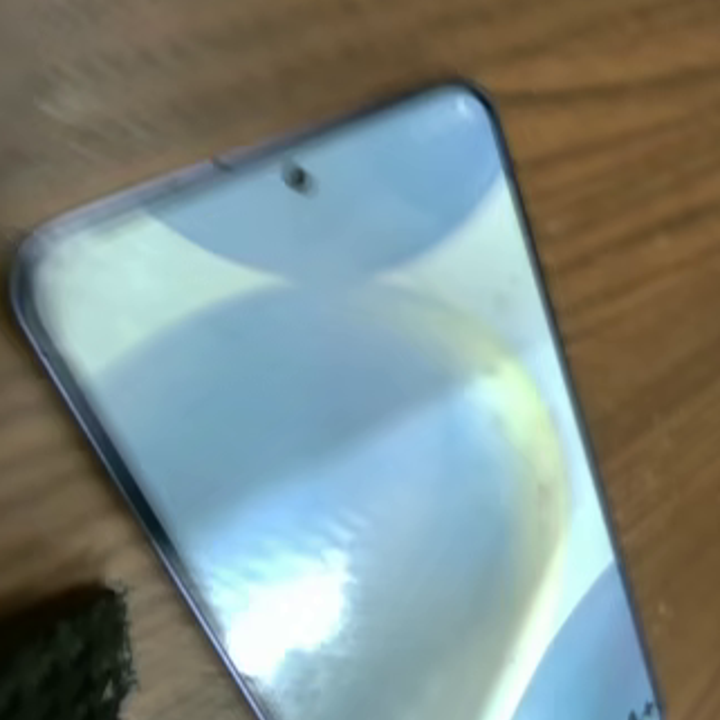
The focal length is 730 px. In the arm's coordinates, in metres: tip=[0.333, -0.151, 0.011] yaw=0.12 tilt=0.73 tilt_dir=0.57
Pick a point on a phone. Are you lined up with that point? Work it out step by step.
Phone: pixel (281, 310)
Going straight down, the gripper lands at: (361, 565)
Offset right in the picture ≈ -0.012 m
Offset up in the picture ≈ 0.041 m
Picture right, in the arm's axes = (cos(yaw), sin(yaw)) = (cos(0.12), sin(0.12)) = (0.993, 0.120)
Picture up, in the arm's axes = (-sin(yaw), cos(yaw)) = (-0.120, 0.993)
Move = offset right × picture right + offset up × picture up = -0.012 × (0.993, 0.120) + 0.041 × (-0.120, 0.993) = (-0.017, 0.039) m
New position = tip + move = (0.333, -0.151) + (-0.017, 0.039) = (0.316, -0.112) m
Length of the move = √((-0.017)² + 0.039²) = 0.043 m
Lined up (within 0.02 m)? 0.043 ≥ 0.02, so no
